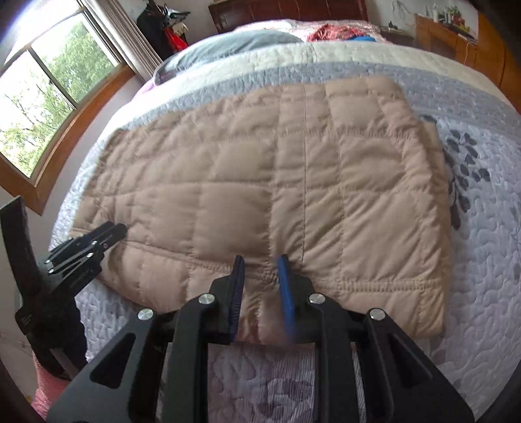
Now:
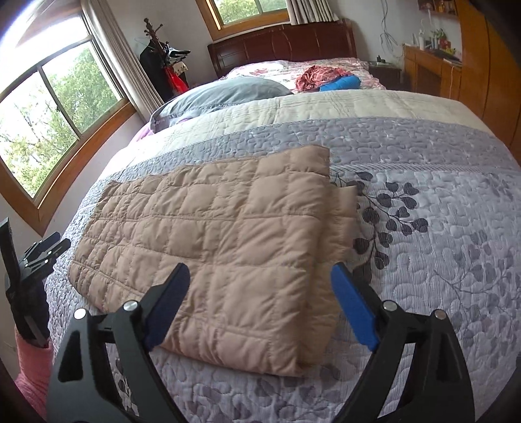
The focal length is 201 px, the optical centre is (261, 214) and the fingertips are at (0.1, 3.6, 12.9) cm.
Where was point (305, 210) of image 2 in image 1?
[411, 134]
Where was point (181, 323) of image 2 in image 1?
[263, 294]
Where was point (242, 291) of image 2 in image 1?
[371, 226]
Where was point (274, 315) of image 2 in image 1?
[423, 253]
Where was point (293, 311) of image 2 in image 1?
[438, 246]
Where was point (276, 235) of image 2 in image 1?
[391, 157]
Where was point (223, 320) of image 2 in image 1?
[348, 276]
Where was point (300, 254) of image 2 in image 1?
[429, 178]
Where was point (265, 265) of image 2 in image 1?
[390, 191]
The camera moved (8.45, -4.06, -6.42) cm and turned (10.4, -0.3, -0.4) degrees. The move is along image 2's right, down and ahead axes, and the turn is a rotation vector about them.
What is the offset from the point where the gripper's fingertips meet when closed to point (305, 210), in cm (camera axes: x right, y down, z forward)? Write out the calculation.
Match in image 1: (411, 134)
Lens distortion: too large to triangulate
Depth by eye: about 19.9 cm
Right of the camera = (x - centre x) * depth / focal length = (305 - 261) * 19.9 / 201 = 4.4 cm
Down from the camera = (y - centre y) * depth / focal length = (210 - 214) * 19.9 / 201 = -0.4 cm
From the fingertips = (right, down, depth) - fingertips = (4.4, -0.4, 19.9) - (0.1, 3.6, 12.9) = (4.3, -4.0, 7.0) cm
Between the fingers? no
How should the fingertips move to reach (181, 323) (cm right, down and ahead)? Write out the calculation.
Match in image 1: (263, 294)
Lens distortion: too large to triangulate
Depth by eye: about 17.4 cm
Right of the camera: about -8.4 cm
Down from the camera: about 11.4 cm
From the fingertips = (right, down, depth) - fingertips = (-8.4, 11.4, 17.4) - (0.1, 3.6, 12.9) = (-8.5, 7.8, 4.5) cm
Between the fingers? no
